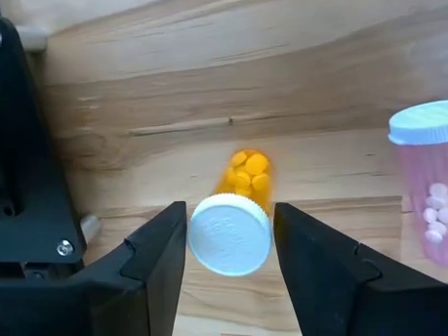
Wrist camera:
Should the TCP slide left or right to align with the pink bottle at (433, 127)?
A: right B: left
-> A
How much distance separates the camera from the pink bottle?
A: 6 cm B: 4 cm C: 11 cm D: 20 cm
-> C
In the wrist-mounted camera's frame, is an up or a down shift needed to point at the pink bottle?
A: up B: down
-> A
